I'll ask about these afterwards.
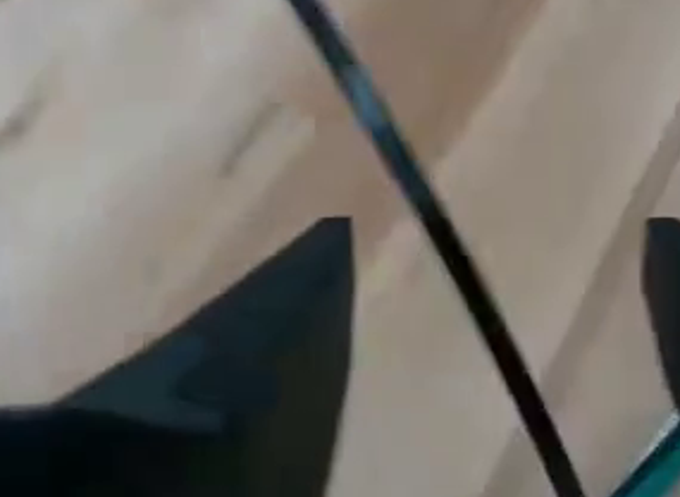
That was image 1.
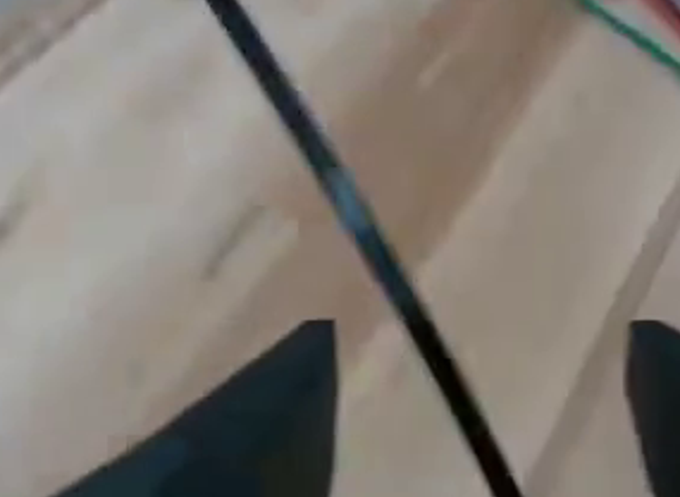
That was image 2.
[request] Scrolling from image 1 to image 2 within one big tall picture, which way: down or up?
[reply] Up
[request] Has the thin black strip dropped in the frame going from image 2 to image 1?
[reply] No
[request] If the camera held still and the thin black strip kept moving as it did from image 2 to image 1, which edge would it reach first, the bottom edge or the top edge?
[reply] The top edge
